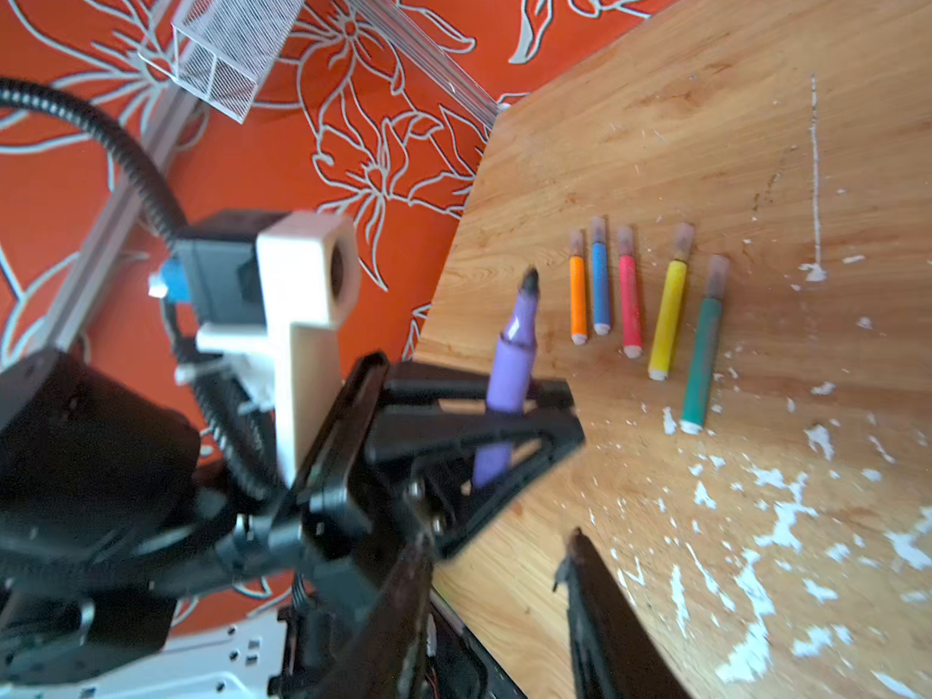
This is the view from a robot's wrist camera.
**Question:** Which statement about distance from the camera is false: the orange pen @ (578, 307) is nearer or the purple pen @ (514, 360) is nearer?
**Answer:** the orange pen is nearer

**Question:** Applying a synthetic depth-of-field filter focused right near the lens, which would lose more detail, the purple pen @ (514, 360) or the orange pen @ (578, 307)?
**Answer:** the orange pen

